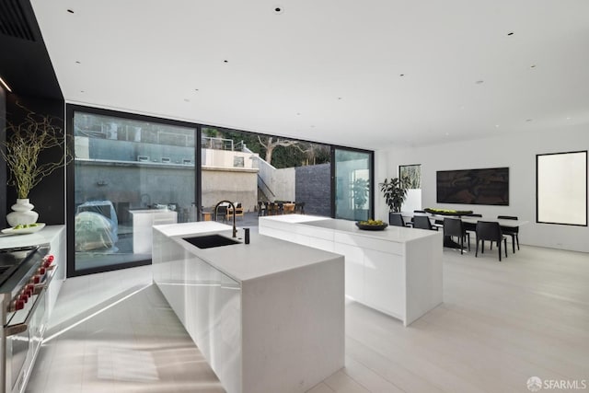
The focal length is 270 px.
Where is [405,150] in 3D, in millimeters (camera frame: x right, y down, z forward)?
(3469, -1439, 8570)

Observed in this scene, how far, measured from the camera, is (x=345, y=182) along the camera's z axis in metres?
8.02

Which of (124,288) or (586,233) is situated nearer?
(124,288)

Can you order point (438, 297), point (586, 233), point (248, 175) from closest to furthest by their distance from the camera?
point (438, 297)
point (586, 233)
point (248, 175)

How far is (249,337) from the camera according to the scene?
153cm

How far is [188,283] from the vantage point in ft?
7.57

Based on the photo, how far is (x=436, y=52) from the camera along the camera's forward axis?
2621mm

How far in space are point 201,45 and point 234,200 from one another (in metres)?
10.7

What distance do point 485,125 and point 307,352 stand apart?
5.88m

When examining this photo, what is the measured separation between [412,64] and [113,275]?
4.88 meters

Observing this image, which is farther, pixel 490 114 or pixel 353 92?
pixel 490 114

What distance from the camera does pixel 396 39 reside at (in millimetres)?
2391

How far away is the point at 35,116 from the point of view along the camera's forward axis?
3.63 m

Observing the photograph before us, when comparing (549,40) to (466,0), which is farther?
(549,40)

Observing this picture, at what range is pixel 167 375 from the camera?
6.43 feet

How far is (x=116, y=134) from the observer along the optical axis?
443cm

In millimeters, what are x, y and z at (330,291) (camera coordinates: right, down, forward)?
(253, 660, 1908)

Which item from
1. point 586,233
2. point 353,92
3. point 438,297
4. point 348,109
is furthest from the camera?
point 586,233

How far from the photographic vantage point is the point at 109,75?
3.12 m

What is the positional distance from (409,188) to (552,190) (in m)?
3.35

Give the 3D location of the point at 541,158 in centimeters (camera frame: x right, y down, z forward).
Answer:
(552, -84, 612)

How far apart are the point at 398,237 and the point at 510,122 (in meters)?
4.52

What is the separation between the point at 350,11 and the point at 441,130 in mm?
4818
